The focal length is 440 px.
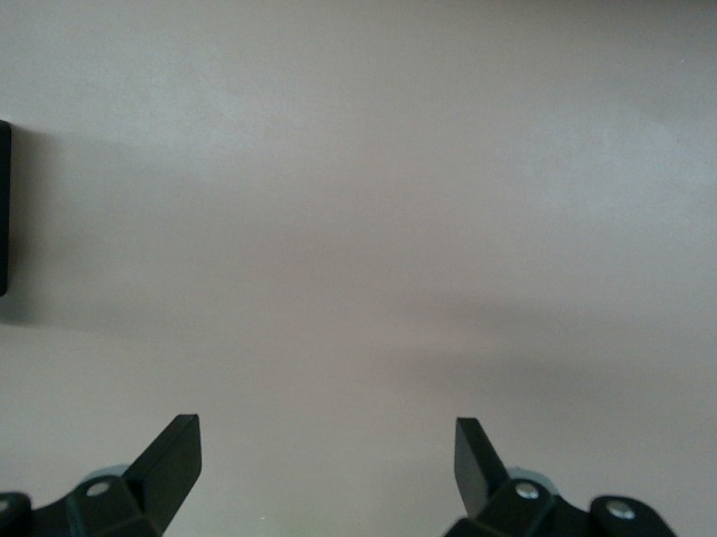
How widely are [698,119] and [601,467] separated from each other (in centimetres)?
48.0

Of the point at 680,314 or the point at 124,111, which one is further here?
the point at 680,314

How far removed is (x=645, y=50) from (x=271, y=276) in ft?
1.743

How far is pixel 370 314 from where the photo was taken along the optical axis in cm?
56.8

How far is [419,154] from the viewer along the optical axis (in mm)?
532

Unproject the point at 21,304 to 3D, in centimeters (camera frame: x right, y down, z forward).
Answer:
(-44.2, 4.5, 55.9)

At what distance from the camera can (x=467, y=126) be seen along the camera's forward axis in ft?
1.727

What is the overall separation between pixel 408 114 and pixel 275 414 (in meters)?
0.429

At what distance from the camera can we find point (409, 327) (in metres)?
0.571

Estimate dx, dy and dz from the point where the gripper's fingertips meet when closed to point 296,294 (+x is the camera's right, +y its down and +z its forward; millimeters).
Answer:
(-73, -28, 397)

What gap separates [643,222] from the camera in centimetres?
55.0

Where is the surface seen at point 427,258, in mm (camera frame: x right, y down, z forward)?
(84, -14, 555)

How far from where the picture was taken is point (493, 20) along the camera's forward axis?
505mm

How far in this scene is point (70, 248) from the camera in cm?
54.7

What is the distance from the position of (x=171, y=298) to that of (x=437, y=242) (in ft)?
1.147

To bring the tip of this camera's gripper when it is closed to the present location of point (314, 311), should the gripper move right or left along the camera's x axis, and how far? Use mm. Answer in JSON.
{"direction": "left", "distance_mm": 50}

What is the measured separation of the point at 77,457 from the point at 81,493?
0.622 m

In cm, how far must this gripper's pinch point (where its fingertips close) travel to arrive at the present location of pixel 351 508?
53.7

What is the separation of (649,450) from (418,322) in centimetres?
38.3

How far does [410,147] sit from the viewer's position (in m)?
0.530

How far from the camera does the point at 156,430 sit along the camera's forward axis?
1.948ft

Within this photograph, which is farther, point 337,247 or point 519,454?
point 519,454

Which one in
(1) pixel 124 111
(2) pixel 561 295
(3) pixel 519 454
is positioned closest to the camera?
(1) pixel 124 111

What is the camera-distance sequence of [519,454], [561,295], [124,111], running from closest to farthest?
[124,111] → [561,295] → [519,454]

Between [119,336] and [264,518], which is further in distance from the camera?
[264,518]

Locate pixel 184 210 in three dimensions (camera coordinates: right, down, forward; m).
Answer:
(-0.221, -0.074, 0.540)

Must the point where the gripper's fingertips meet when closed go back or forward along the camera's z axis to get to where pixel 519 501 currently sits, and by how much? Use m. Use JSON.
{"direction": "back", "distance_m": 0.063}
